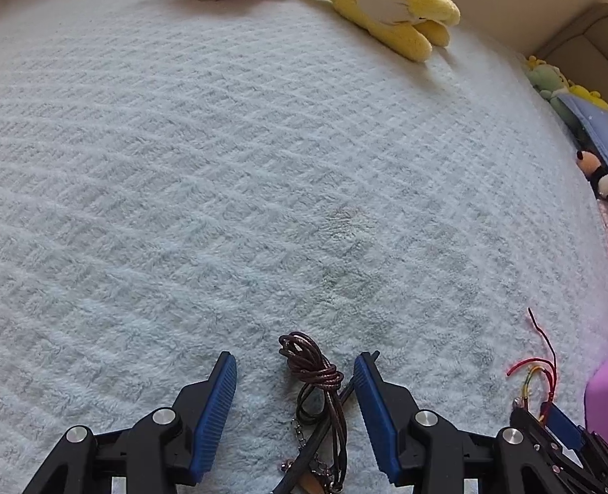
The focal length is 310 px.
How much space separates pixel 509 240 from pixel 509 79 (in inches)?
22.78

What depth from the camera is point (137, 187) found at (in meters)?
0.136

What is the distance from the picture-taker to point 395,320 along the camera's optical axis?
0.153 meters

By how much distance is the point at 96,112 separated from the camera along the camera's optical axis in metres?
0.146

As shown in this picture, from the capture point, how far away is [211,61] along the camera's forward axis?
193mm

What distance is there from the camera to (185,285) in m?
0.125

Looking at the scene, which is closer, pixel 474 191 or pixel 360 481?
pixel 360 481

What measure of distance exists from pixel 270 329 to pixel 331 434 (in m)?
0.057

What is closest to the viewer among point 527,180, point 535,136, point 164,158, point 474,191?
point 164,158

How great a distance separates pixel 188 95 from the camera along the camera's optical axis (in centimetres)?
17.1

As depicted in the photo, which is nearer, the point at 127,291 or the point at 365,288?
the point at 127,291

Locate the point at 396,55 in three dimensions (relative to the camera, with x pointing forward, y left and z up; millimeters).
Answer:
(301, -111, 232)

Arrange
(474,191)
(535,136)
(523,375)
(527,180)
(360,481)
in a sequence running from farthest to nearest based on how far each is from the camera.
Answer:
(535,136)
(527,180)
(474,191)
(523,375)
(360,481)

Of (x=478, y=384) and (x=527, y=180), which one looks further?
(x=527, y=180)

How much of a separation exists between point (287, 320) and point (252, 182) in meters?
0.075

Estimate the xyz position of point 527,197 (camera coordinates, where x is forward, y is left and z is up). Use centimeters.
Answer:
(27.6, -25.4, 6.5)

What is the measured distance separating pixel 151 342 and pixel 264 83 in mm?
184

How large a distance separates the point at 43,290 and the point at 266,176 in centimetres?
12.9

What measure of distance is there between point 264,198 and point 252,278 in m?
0.044

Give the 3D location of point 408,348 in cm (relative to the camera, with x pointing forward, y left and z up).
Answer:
(14.9, -5.6, -5.3)

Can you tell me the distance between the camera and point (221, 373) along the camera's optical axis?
97mm

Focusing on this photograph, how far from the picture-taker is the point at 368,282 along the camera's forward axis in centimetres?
15.7

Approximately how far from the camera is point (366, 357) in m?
0.115
